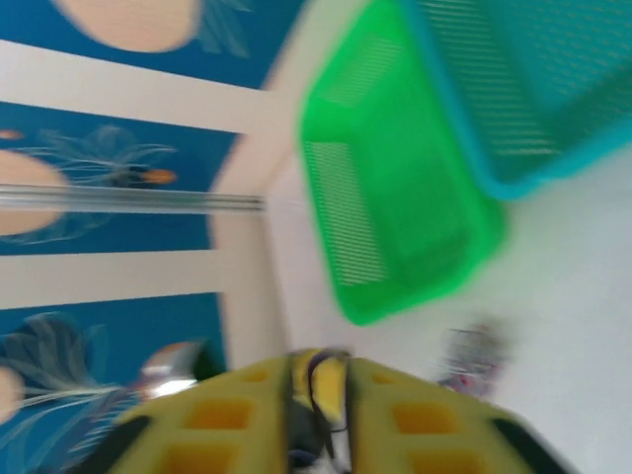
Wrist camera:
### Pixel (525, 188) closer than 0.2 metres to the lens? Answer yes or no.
No.

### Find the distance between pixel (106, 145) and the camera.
I'd say 736 millimetres.

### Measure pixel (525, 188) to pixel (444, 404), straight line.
My estimate is 280 millimetres.

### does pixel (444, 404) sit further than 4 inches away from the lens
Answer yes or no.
No.

